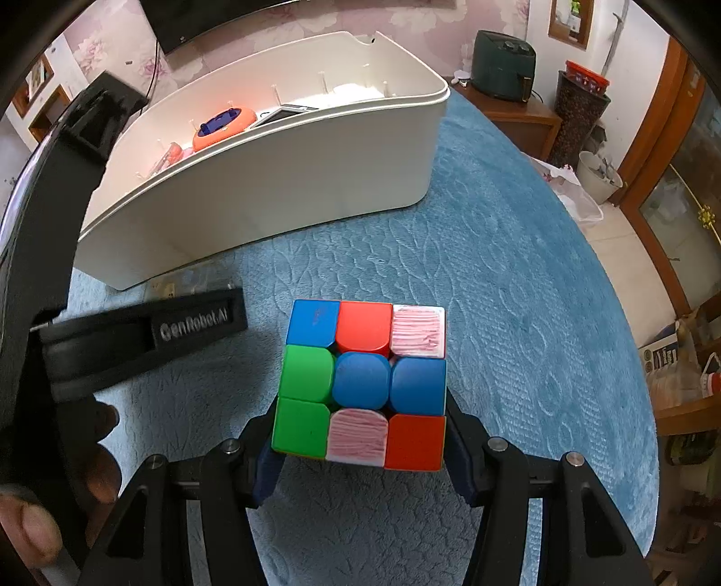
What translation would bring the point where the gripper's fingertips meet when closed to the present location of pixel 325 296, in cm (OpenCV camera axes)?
(-2.3, -4.9, 2.8)

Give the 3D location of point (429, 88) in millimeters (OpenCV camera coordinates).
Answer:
(36, -130, 114)

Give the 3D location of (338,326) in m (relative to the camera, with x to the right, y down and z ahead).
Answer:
(-0.009, 0.003, 0.092)

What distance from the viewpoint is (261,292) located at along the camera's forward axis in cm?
16.4

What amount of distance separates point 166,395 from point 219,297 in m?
0.109

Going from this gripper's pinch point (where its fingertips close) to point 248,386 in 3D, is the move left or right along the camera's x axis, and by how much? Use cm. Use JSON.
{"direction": "left", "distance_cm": 6.6}

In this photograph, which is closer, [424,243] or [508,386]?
[508,386]

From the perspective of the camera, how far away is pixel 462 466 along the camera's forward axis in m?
0.072

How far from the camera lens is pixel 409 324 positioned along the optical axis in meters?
0.089

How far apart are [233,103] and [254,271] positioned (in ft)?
0.849

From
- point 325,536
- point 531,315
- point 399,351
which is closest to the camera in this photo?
point 399,351

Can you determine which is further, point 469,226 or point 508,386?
point 469,226

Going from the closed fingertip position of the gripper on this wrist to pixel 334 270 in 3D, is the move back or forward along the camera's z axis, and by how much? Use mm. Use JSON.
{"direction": "forward", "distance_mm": 34}

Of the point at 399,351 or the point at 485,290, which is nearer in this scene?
the point at 399,351

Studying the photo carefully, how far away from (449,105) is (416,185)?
6.98 inches

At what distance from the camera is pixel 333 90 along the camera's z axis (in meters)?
0.252

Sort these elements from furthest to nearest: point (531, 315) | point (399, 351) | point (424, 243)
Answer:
1. point (424, 243)
2. point (531, 315)
3. point (399, 351)

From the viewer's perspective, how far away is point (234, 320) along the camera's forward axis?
104mm

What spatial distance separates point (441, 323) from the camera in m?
0.088

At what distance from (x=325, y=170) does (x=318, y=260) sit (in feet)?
0.186

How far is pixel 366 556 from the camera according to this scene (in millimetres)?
103

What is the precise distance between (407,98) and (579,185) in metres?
1.159

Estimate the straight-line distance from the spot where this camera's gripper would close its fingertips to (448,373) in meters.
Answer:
0.042

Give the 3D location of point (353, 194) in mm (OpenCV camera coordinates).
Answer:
(-7, -73, 152)

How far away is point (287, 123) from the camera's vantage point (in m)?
0.097

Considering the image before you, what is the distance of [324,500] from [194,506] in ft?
0.291

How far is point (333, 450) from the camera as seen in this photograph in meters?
0.078
